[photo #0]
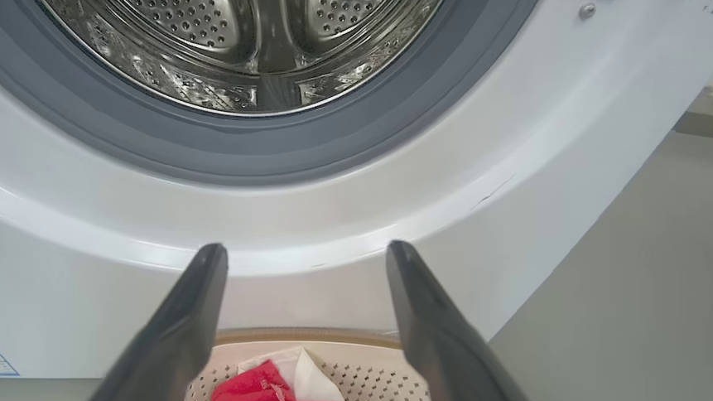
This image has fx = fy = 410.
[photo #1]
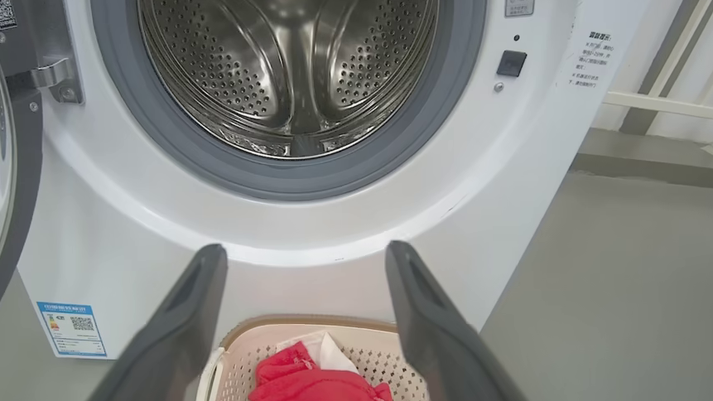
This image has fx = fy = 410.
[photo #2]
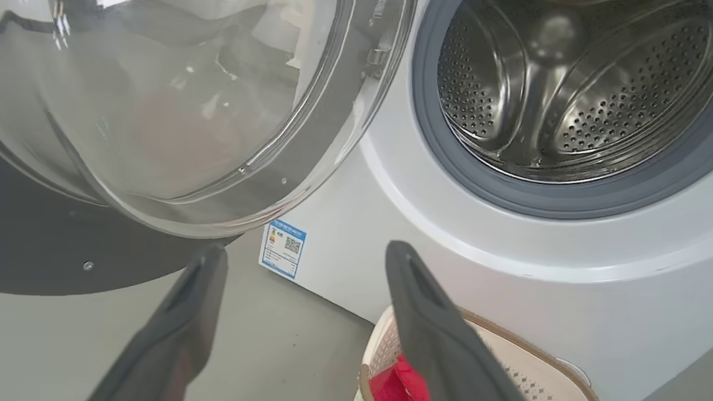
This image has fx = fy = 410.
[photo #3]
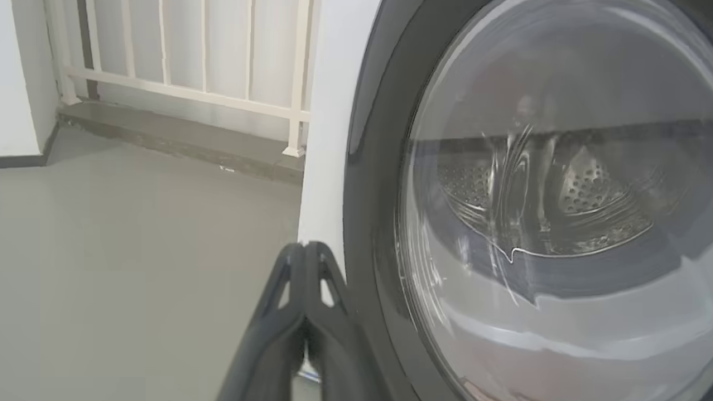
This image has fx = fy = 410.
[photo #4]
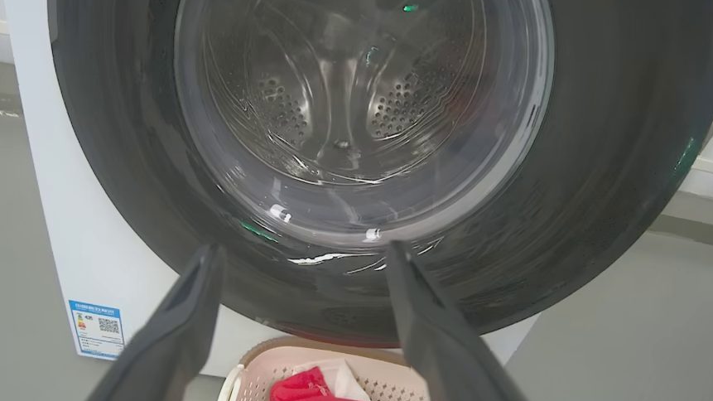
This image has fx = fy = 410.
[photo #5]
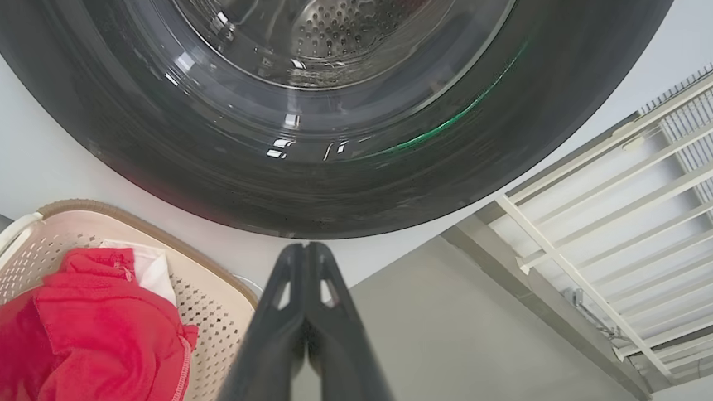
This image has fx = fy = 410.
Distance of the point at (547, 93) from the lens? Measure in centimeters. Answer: 34 cm
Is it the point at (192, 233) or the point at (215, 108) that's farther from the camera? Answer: the point at (192, 233)
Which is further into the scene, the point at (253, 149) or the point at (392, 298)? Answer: the point at (392, 298)
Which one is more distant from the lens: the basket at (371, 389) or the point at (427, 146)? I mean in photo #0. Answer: the basket at (371, 389)
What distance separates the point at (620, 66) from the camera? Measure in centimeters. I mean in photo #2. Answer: 70 cm
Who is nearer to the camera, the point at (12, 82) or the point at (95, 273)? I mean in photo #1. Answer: the point at (12, 82)
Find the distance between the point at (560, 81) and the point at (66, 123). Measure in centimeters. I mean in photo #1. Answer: 46 cm
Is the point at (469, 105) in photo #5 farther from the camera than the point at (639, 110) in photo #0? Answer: yes
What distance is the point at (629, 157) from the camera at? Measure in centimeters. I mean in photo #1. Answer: 153 cm
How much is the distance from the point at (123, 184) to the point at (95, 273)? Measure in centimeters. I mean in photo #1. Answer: 12 cm
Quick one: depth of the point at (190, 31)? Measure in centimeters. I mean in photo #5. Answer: 36 cm
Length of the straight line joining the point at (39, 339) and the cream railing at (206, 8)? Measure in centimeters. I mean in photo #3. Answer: 102 cm
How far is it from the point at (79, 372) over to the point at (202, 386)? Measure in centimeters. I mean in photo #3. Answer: 20 cm
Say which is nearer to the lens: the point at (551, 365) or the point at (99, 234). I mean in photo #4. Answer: the point at (99, 234)
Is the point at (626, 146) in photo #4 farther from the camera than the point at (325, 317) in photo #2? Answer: no
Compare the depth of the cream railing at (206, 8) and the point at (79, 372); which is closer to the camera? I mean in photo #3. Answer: the point at (79, 372)
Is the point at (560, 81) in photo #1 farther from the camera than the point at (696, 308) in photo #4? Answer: no
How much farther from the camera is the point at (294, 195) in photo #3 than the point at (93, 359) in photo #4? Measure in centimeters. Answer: 71 cm
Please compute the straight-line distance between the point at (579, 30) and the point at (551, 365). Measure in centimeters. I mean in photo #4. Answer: 75 cm
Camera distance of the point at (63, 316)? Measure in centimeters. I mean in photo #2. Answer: 51 cm
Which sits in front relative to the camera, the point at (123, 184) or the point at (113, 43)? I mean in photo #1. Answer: the point at (113, 43)
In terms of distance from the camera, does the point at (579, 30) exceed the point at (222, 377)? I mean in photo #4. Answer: no
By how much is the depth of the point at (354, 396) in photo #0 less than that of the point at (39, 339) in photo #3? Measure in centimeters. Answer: 14 cm
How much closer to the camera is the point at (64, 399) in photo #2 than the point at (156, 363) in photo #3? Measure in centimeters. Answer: 20 cm
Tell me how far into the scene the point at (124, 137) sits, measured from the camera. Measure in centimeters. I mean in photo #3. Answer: 129 cm
